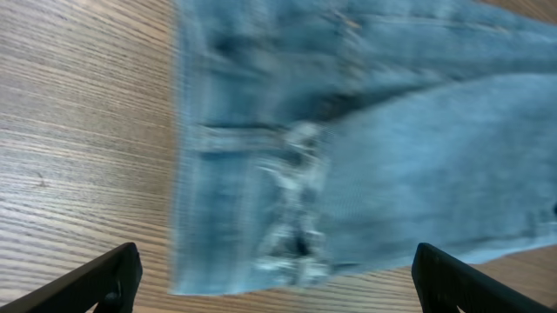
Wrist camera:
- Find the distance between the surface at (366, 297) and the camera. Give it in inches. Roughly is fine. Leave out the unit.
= 12
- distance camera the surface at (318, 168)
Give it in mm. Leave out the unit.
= 230
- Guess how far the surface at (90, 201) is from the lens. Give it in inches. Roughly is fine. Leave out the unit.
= 7
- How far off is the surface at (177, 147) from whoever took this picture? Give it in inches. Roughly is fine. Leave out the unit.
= 8
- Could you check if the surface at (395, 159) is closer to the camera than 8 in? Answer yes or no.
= No.
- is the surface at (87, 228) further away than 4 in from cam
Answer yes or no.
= Yes.
